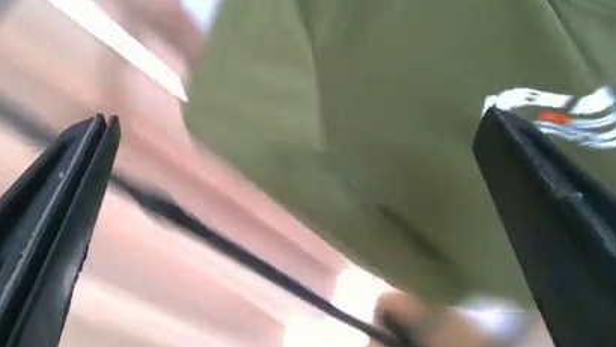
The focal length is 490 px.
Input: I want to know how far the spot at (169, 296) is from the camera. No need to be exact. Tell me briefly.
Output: Approximately 0.98 m.
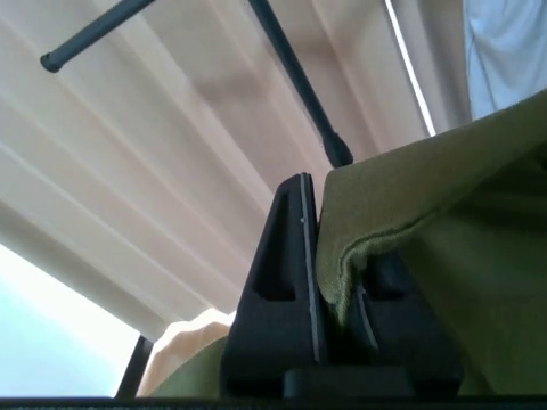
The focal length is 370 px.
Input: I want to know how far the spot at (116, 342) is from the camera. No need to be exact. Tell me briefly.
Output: Approximately 1.53 m.
